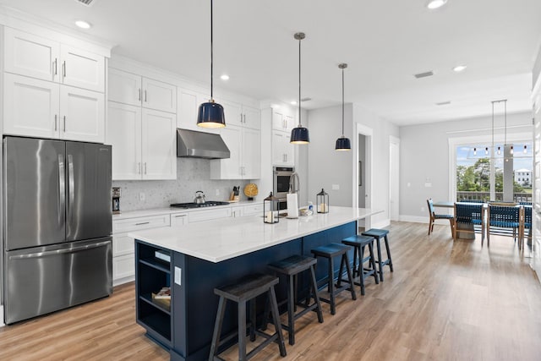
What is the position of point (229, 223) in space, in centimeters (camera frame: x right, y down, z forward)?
(-39, 41, 289)

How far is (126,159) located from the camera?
3.81m

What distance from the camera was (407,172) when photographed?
869cm

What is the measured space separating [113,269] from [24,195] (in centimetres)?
127

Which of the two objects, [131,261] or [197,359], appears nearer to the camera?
[197,359]

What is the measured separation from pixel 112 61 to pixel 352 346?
157 inches

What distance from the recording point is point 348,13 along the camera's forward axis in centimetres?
281

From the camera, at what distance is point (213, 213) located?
458 cm

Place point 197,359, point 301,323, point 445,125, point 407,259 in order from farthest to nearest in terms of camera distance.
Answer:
point 445,125, point 407,259, point 301,323, point 197,359

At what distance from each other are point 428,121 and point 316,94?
169 inches

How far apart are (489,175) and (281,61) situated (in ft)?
22.1

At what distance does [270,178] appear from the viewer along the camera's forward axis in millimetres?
5664

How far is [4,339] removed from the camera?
2443 mm

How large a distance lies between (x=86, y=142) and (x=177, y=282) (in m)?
2.04

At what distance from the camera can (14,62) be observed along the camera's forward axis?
8.95 feet

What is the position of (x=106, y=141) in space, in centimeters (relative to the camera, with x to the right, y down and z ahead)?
(-181, -43, 333)

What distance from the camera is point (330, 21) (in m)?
2.97

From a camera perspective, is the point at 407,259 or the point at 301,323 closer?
the point at 301,323

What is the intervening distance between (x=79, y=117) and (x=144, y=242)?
5.66ft

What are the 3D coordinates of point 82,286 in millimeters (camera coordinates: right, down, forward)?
(-1920, 1079, 3078)

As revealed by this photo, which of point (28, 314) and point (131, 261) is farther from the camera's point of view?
point (131, 261)

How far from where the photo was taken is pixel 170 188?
15.1ft

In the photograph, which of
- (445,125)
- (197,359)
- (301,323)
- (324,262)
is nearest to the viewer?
(197,359)
